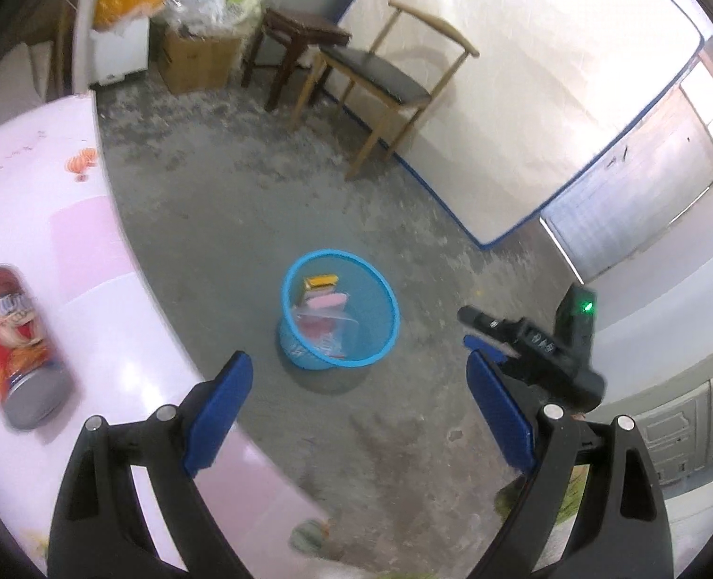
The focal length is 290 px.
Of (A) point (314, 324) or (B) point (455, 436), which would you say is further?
(B) point (455, 436)

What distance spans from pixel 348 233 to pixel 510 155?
2.562ft

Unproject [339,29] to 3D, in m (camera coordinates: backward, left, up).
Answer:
(-0.875, 0.078, 1.126)

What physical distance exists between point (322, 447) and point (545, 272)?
68.00 inches

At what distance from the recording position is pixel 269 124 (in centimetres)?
103.7

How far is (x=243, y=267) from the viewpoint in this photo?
2.399ft

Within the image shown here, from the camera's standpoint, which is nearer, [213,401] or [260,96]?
[213,401]

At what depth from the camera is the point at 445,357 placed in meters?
0.900

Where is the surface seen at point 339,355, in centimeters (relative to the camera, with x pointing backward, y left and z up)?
(-66.5, 4.1, -15.3)

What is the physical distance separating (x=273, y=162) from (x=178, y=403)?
3.199 ft

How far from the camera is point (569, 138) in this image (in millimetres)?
816

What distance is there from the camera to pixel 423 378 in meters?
0.827

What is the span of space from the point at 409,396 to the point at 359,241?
51.6cm

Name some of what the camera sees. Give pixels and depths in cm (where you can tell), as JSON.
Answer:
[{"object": "cardboard box", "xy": [199, 61], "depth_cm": 80.1}, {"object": "dark stool", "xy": [297, 37], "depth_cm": 77.5}, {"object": "red can", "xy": [16, 348]}, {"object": "yellow box", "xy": [319, 283], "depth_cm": 62.4}, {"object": "wooden chair", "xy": [387, 74], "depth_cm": 84.6}, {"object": "blue mesh trash basket", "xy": [387, 328]}]

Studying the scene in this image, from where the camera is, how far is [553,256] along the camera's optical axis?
6.006ft

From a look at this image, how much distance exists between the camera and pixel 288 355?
0.652 m

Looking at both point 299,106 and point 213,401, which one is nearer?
point 213,401

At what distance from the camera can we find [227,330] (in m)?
0.641
